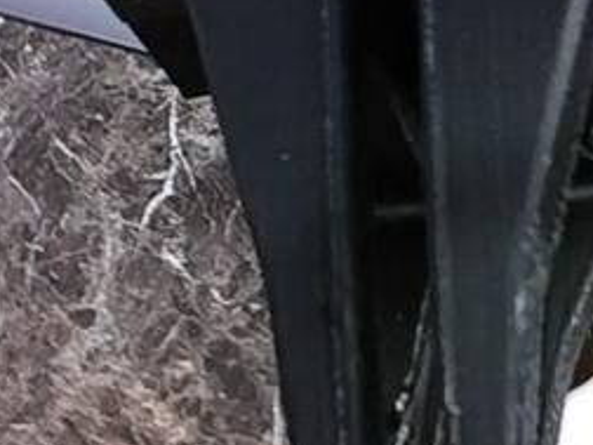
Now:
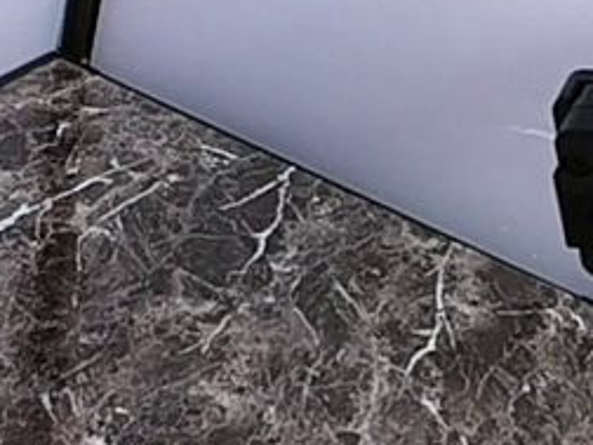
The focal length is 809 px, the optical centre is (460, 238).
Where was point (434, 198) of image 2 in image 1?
hidden
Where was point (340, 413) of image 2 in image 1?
[70, 289]
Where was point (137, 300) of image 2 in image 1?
out of view
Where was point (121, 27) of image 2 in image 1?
out of view
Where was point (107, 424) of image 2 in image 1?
out of view
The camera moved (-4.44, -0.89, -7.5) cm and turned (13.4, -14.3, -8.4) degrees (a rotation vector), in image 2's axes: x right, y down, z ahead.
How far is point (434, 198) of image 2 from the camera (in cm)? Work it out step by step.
Same point in image 1: hidden, so can't triangulate
Depth: about 84.1 cm
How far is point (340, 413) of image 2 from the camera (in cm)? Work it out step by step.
Same point in image 1: (70, 289)
Lens distortion: too large to triangulate
Depth: about 55.0 cm
